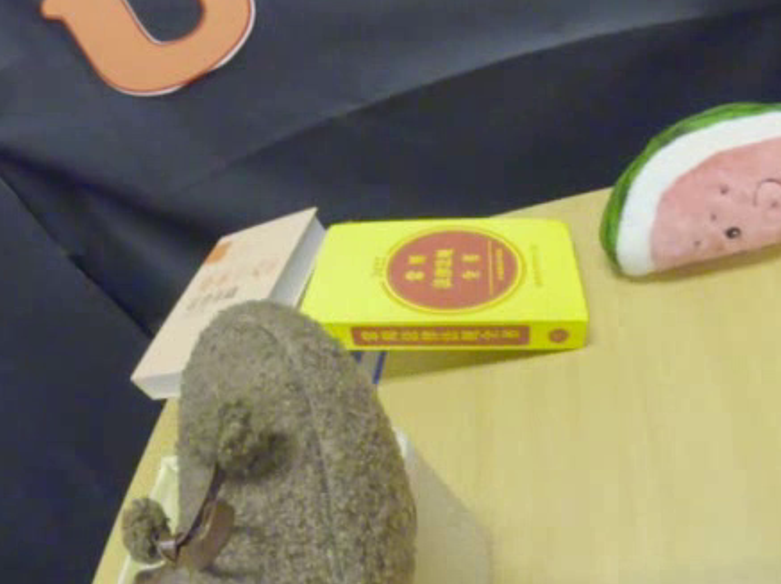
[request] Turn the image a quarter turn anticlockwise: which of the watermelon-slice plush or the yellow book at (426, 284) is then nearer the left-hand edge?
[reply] the watermelon-slice plush
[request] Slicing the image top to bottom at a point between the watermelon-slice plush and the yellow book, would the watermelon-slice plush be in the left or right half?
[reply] right
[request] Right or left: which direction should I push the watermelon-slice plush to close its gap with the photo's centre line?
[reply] left
